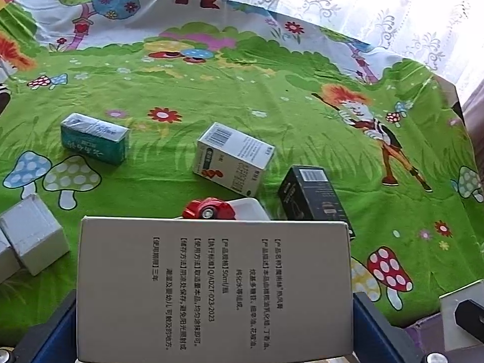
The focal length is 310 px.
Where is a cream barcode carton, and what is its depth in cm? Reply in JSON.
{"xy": [229, 157], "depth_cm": 27.7}
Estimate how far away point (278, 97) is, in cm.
44.2
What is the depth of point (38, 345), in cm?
7.2
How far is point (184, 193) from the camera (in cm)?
29.0
